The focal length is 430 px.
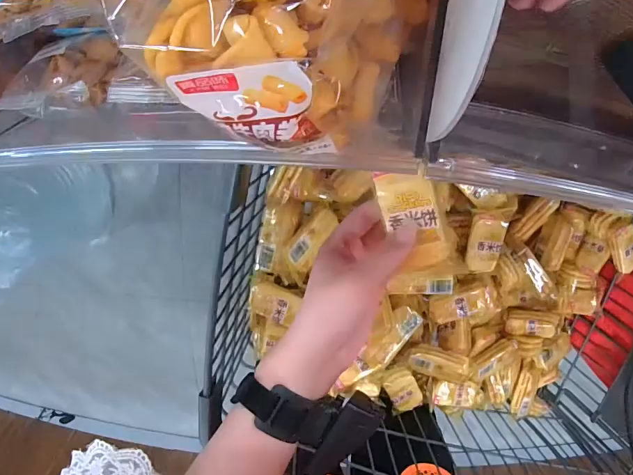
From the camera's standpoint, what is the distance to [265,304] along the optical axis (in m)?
0.496

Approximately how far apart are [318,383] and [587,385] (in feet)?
1.729

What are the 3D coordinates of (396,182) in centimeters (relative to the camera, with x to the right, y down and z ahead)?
(5.2, -3.7, 27.9)

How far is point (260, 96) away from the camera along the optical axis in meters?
0.150

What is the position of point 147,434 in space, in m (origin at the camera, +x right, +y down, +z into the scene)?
(-0.642, 0.694, 1.361)

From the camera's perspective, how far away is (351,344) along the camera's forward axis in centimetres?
28.7

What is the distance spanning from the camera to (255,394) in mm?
271

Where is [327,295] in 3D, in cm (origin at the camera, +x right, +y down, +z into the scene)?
(0.7, 3.8, 28.2)

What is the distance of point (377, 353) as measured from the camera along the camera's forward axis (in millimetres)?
476

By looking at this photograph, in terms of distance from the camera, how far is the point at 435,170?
0.717 feet

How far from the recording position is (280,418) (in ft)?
0.871

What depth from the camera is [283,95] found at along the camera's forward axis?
0.487ft

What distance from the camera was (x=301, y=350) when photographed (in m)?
0.278

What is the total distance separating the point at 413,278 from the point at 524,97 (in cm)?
22.7
